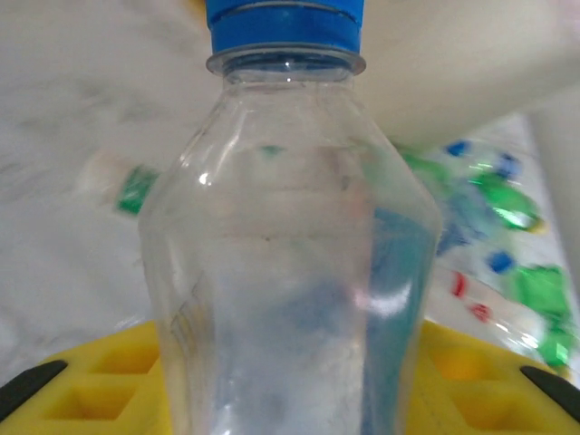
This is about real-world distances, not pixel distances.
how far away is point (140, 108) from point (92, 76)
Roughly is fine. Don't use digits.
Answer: Five centimetres
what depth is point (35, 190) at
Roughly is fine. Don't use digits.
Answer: Twenty-seven centimetres
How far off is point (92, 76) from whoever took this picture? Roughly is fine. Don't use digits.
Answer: Thirty-two centimetres
